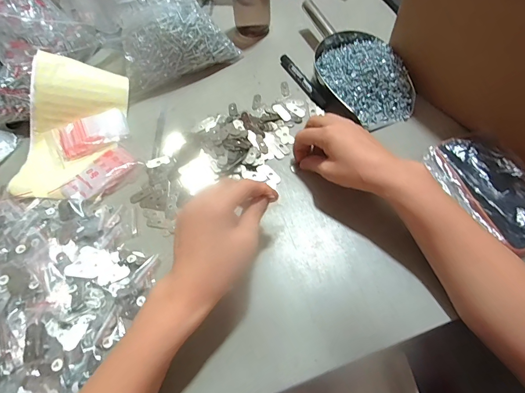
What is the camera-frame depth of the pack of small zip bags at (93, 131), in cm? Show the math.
Opposite edges: (58, 145), (127, 121)
Actual span parallel to the image plane ~ 10.8 cm
Apparent span = sqrt((127 - 58)**2 + (145 - 121)**2) = 73 px
Focal length ~ 330 px
Distance from the camera = focal length * actual span / apparent span = 330 * 10.8 / 73 = 48.8 cm
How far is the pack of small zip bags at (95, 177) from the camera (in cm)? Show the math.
Opposite edges: (66, 198), (125, 149)
Actual span parallel to the image plane ~ 10.3 cm
Apparent span = sqrt((125 - 66)**2 + (198 - 149)**2) = 77 px
Distance from the camera = focal length * actual span / apparent span = 330 * 10.3 / 77 = 44.1 cm
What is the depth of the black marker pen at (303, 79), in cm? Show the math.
Opposite edges: (281, 56), (326, 108)
Actual span parallel to the image plane ~ 11.2 cm
Apparent span = sqrt((326 - 281)**2 + (108 - 56)**2) = 69 px
Distance from the camera = focal length * actual span / apparent span = 330 * 11.2 / 69 = 53.6 cm
